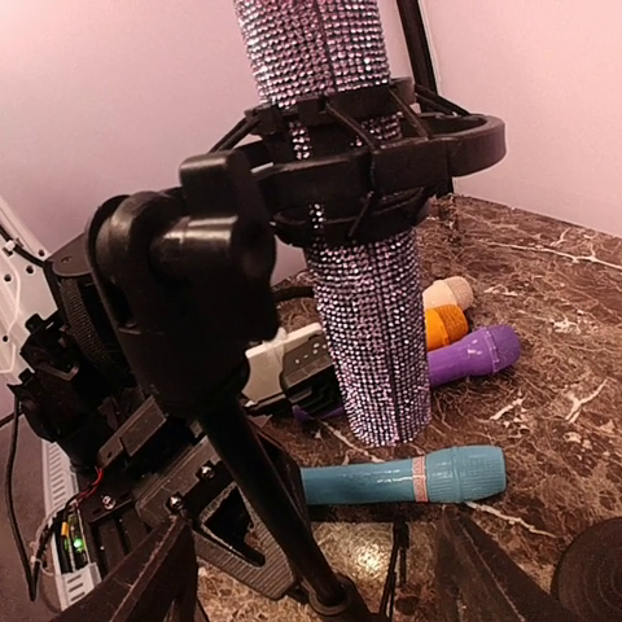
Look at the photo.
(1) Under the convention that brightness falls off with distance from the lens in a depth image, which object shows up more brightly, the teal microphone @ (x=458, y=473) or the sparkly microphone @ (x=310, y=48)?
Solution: the sparkly microphone
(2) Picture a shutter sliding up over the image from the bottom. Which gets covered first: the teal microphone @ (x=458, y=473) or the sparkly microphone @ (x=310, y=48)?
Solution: the teal microphone
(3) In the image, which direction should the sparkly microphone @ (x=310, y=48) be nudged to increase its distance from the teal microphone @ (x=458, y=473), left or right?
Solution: left
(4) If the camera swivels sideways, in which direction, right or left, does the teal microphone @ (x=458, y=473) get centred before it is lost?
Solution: right
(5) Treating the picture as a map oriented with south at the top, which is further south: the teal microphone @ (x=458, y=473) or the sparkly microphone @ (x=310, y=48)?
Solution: the sparkly microphone
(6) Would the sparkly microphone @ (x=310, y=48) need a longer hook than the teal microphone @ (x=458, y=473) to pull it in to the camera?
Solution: no
